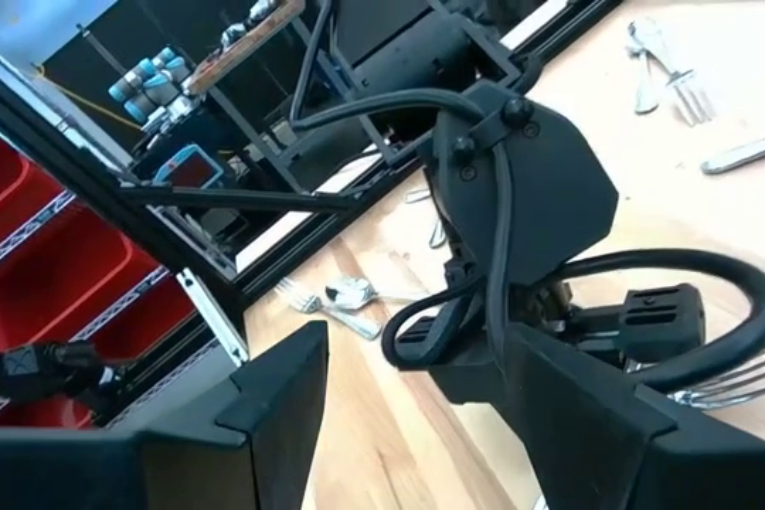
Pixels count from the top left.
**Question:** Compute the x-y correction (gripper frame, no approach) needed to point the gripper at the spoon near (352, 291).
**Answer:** To center the spoon near (352, 291) on the tool axis, the gripper moves 0.037 metres left and 0.164 metres down.

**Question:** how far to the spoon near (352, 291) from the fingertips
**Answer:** Distance from the claw tips to the spoon near (352, 291) is estimated at 0.415 metres.

